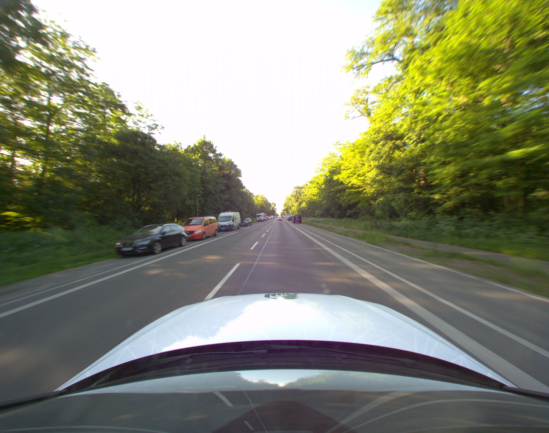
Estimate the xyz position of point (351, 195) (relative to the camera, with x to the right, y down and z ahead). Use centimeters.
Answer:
(1011, -266, 2856)

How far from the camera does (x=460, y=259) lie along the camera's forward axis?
7.29 meters

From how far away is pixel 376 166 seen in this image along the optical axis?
19.8 meters

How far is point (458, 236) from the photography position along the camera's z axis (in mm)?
10789

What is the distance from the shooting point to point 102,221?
19.7 metres

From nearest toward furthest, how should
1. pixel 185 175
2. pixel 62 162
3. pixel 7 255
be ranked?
pixel 7 255, pixel 62 162, pixel 185 175

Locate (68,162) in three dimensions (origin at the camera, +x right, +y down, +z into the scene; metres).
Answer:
(-17.25, -4.33, 16.88)

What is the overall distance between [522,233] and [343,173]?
19252 mm

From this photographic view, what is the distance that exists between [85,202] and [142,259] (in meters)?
13.3

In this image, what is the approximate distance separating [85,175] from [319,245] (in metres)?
19.3

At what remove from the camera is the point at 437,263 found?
21.1ft

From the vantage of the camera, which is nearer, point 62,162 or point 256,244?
point 256,244

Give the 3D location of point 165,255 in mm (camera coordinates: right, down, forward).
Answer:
(-5171, 1823, 9446)

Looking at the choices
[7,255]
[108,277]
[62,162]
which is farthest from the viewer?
[62,162]

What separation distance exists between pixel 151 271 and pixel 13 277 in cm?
413

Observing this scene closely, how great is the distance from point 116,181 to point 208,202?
62.8 ft

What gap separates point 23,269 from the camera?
6.84 metres

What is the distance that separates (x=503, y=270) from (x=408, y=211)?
484 inches

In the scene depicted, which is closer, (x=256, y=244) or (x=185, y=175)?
(x=256, y=244)

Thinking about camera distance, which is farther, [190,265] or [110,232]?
[110,232]

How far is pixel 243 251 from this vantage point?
29.5 feet

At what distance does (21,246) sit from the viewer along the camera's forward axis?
10.2 m

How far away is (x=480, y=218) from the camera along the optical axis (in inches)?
479
